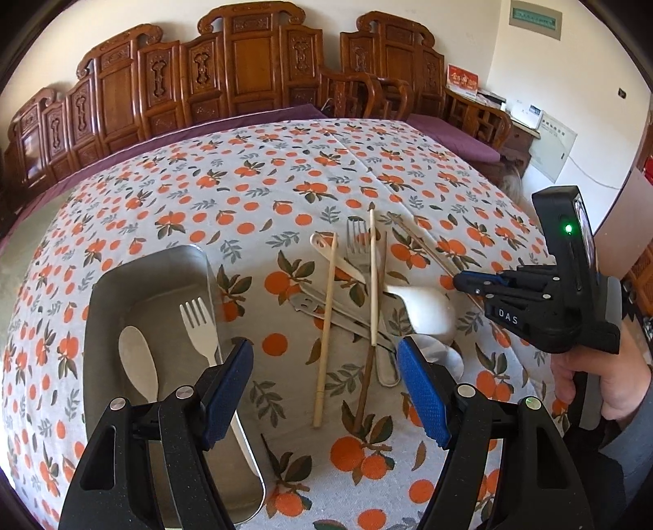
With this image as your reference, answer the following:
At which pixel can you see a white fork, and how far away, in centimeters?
(198, 321), 19.3 centimeters

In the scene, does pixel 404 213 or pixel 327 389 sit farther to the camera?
pixel 404 213

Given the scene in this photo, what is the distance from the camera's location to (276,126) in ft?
1.765

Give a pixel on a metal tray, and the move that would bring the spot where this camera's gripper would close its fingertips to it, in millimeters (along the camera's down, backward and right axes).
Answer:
(122,285), offset (-27, -50, -194)

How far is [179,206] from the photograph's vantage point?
12.24 inches

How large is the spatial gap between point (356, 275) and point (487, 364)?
6.31 inches

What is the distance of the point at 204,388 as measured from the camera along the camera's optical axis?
0.249 ft

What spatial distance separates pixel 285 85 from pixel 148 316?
1234mm

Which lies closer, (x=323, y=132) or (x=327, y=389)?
(x=327, y=389)

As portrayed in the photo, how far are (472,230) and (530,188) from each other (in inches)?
64.92

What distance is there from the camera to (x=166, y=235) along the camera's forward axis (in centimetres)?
27.3

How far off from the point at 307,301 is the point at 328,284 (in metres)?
0.025

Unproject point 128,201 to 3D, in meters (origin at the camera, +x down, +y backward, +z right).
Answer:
(-0.133, -0.324, -0.346)

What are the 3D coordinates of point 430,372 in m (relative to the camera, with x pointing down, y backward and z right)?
(0.037, -0.087, 0.041)

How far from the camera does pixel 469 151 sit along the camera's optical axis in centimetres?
85.6

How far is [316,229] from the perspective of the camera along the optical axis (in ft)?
0.956

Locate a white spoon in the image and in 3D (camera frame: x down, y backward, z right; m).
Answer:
[136, 367], at (0.074, -0.154, -0.157)

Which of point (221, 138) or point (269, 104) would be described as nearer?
point (221, 138)

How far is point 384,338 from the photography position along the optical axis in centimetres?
20.8

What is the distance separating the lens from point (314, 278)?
24.6cm
